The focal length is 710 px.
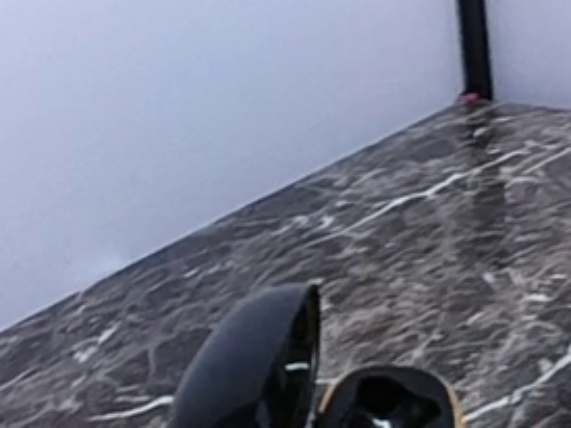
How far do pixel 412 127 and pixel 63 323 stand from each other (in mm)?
469

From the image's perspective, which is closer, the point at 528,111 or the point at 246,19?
the point at 246,19

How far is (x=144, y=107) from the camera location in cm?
63.4

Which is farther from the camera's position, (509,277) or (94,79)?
(94,79)

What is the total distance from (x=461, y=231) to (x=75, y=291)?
336mm

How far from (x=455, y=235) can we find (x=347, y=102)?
29.7cm

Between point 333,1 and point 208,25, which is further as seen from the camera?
point 333,1

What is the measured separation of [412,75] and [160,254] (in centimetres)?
42.1

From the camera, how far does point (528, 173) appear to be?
0.637 m

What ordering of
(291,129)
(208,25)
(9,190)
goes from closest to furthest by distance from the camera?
(9,190) < (208,25) < (291,129)

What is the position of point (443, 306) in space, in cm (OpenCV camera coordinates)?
(10.4, 6.1, 46.1)

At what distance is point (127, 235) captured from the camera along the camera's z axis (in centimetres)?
64.2

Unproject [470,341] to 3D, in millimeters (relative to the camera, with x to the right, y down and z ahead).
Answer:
(112, 78, 418)

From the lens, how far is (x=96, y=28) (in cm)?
58.6

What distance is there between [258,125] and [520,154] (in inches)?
10.52

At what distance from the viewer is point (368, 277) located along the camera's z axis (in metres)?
0.518

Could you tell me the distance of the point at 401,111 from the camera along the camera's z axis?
2.846ft

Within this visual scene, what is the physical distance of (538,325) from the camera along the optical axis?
0.417 m

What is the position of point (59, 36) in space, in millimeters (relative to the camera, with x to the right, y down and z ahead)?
(-191, -147, 566)

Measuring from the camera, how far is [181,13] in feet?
2.102

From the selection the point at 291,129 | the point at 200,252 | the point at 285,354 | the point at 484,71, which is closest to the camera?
the point at 285,354

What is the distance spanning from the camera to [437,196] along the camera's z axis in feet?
2.073

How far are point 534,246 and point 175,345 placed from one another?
0.272 metres
